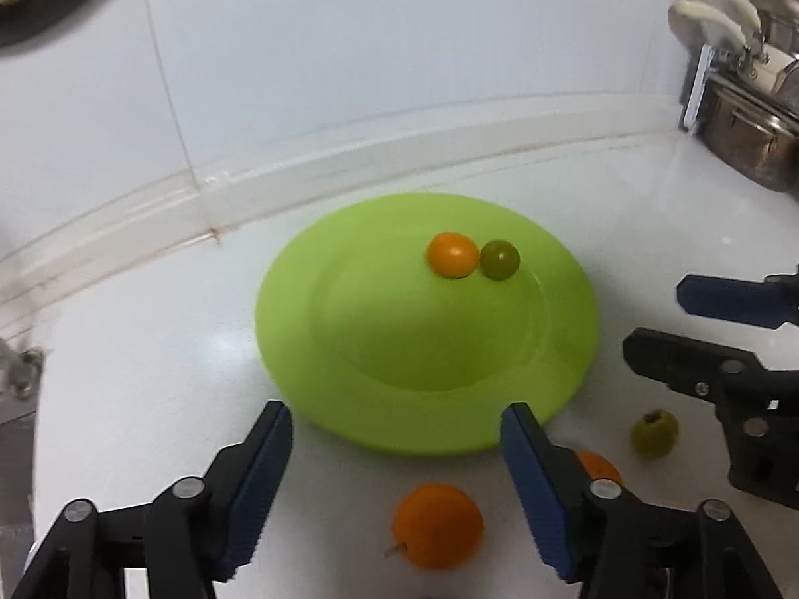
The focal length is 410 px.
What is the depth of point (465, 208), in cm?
31.5
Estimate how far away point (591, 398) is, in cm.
21.7
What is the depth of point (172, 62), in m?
0.23
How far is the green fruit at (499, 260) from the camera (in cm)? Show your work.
Physical span ≈ 2.8 cm
Opposite edges: (499, 239), (499, 280)
Apparent span = 280 − 239 = 41 px
Distance = focal length × physical span / apparent span = 410 × 2.8 / 41 = 28.0 cm
